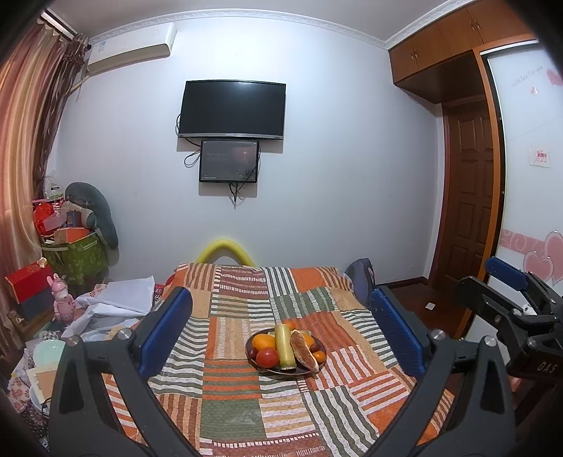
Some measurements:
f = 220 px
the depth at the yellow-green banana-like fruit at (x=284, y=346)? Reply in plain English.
In camera coordinates, the yellow-green banana-like fruit at (x=284, y=346) has a depth of 41.7cm.
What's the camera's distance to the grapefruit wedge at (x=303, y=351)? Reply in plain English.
The grapefruit wedge at (x=303, y=351) sits 39.8cm from the camera.
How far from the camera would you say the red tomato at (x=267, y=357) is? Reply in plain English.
The distance from the camera to the red tomato at (x=267, y=357) is 38.1cm.
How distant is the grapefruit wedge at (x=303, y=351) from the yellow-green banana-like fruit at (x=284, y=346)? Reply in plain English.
The vector from the yellow-green banana-like fruit at (x=284, y=346) to the grapefruit wedge at (x=303, y=351) has a length of 4.5cm.
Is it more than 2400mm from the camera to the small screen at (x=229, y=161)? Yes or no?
no
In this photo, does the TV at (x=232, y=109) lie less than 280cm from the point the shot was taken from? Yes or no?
yes
